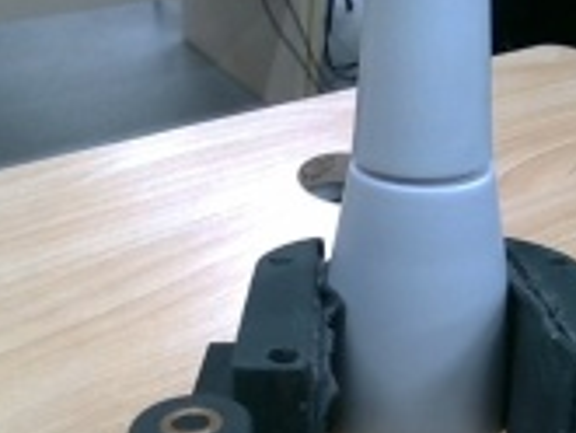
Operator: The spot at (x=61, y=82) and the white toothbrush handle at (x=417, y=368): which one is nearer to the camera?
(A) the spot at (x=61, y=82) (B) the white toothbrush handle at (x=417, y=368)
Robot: B
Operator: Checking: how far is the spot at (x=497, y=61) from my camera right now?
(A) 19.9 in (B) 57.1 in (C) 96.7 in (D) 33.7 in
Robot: A
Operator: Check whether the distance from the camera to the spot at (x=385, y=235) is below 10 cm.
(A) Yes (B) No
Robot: A
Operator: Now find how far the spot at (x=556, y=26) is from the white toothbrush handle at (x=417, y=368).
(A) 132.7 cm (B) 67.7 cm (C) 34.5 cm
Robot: A
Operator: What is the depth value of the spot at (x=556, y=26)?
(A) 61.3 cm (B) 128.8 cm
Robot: B
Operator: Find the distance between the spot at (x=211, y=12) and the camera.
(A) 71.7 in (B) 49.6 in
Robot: A
